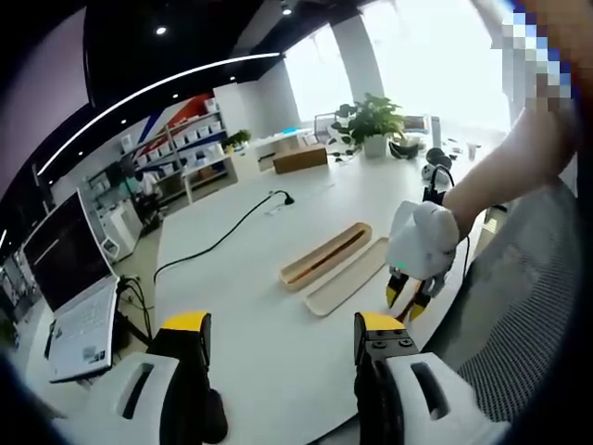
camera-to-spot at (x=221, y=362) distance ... 0.9 feet.
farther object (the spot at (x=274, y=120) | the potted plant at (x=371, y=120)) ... The spot at (x=274, y=120).
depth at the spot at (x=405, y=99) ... 6.0 feet.
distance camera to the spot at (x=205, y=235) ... 2.2 feet.
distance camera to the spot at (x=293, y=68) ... 11.1 feet.
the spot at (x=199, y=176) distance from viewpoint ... 15.6 feet.
